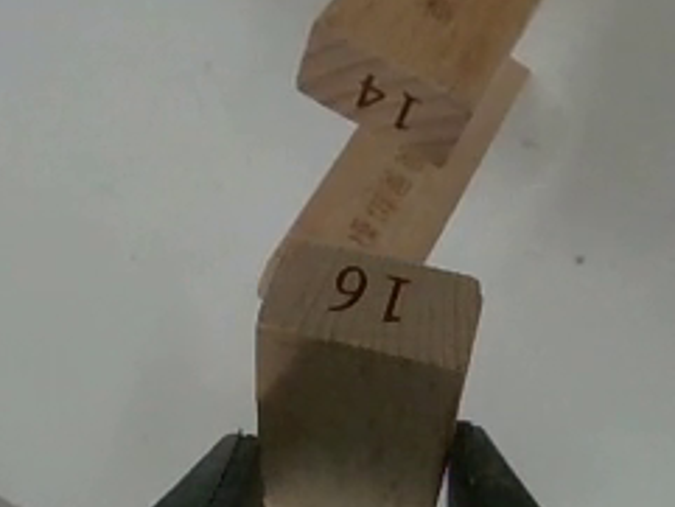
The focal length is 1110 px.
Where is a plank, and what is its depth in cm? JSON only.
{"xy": [382, 203], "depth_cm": 20.7}
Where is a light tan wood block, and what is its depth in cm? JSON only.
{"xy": [407, 49], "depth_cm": 14.8}
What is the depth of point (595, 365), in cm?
30.5
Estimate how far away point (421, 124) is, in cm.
15.3
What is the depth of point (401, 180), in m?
0.211
